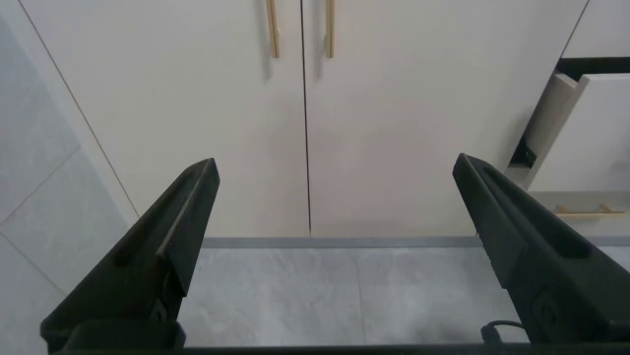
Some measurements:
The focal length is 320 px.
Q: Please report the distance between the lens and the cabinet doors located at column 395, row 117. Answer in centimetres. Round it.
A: 56 centimetres
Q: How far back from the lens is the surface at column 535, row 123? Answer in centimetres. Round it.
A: 57 centimetres
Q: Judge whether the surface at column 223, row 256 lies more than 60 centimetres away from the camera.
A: Yes
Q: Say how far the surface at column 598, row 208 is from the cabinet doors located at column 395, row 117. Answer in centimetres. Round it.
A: 56 centimetres
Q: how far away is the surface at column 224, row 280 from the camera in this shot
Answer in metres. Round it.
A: 0.82 metres
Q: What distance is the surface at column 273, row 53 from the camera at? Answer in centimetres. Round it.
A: 47 centimetres
